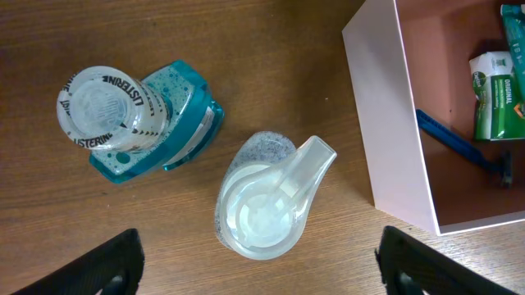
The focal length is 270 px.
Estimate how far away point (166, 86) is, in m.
0.137
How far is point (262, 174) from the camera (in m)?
0.109
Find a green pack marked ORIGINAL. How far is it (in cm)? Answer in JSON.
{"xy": [500, 121], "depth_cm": 25.2}
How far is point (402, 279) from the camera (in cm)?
8.2
